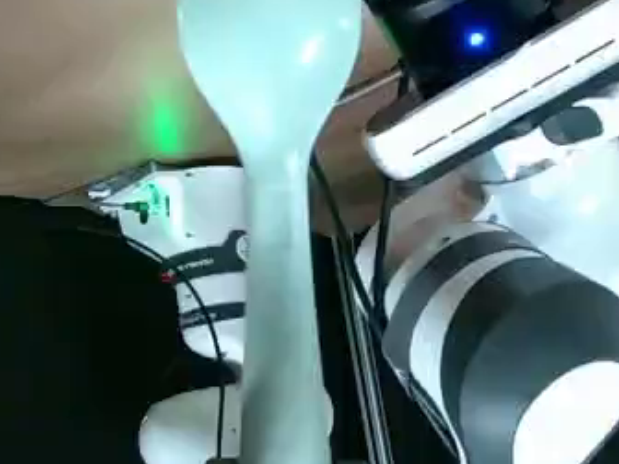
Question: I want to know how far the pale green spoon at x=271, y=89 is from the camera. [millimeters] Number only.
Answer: 156

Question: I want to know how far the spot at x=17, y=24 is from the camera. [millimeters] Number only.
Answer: 534

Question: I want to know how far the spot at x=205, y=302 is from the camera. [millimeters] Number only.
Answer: 892

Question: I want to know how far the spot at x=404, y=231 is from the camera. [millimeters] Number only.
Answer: 425

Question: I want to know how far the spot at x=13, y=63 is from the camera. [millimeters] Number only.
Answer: 591

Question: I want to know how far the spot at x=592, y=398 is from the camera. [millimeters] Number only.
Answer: 318

